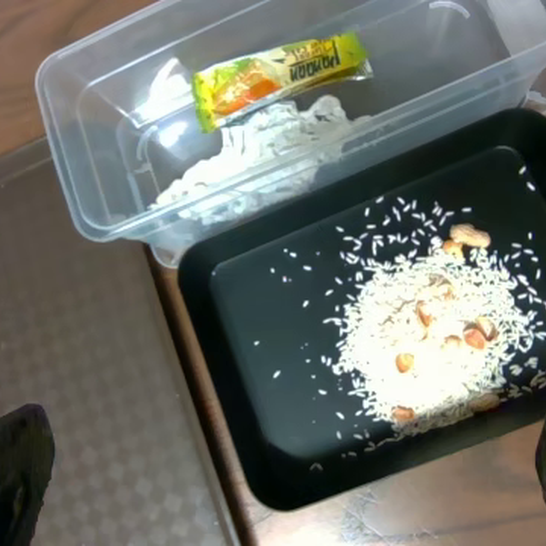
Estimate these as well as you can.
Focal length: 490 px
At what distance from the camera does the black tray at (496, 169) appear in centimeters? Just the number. 35.7
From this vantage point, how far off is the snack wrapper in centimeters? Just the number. 36.6
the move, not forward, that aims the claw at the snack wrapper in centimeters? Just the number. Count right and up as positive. [-2.8, 4.8]
